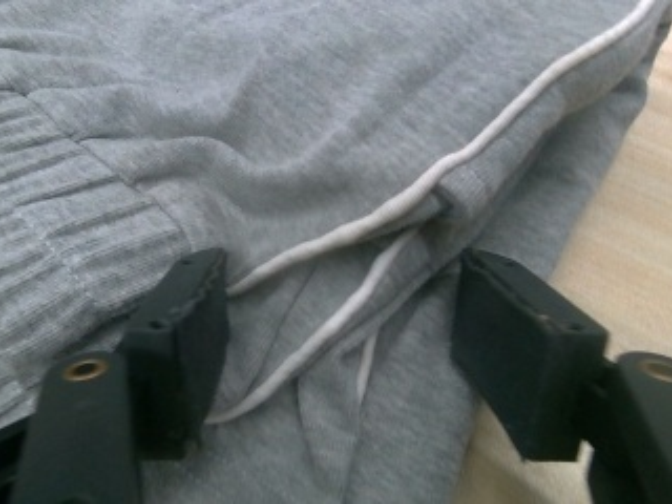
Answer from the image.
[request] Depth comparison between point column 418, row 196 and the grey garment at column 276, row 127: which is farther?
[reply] The grey garment at column 276, row 127 sits farther back.
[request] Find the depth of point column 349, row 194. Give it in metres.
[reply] That's 0.099 metres.
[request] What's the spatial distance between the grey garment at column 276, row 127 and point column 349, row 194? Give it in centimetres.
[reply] I get 3.3 centimetres.
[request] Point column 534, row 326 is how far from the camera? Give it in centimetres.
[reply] 7.1 centimetres from the camera.
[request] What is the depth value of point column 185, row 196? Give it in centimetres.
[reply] Roughly 10.0 centimetres.
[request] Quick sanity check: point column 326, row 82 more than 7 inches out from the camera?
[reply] no
